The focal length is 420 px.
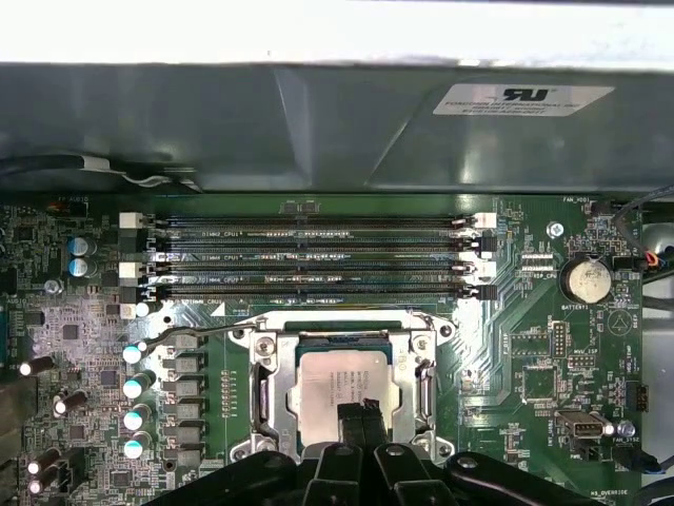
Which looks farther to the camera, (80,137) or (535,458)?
(535,458)

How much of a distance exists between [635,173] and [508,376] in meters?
0.101

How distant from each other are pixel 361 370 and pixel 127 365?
10.4cm

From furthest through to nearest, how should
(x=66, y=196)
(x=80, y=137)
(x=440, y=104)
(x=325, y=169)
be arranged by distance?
(x=66, y=196), (x=325, y=169), (x=80, y=137), (x=440, y=104)

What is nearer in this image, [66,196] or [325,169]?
[325,169]

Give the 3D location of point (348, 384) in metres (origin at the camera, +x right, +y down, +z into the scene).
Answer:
(0.006, 0.055, 0.182)

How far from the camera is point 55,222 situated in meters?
0.184

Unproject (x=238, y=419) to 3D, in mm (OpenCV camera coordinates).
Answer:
(-44, 73, 188)

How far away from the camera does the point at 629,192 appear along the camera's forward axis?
189mm

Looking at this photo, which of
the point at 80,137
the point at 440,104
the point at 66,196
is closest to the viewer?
the point at 440,104

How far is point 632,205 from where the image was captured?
0.178 metres

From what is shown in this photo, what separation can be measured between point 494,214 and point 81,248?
0.175 metres

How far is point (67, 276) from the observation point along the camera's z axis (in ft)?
0.606

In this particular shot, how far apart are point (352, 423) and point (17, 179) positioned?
0.480 ft

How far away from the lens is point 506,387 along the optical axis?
0.637ft

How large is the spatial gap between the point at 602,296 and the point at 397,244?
3.83 inches

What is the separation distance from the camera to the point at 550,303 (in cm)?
19.5

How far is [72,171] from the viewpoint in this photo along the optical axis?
141 millimetres

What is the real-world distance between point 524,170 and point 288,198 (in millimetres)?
97

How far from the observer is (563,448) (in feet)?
0.642

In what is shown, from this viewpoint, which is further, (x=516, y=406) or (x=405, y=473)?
(x=516, y=406)

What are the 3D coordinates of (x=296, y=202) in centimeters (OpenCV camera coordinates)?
(-1.7, -2.4, 18.8)

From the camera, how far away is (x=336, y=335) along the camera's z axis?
0.185 m
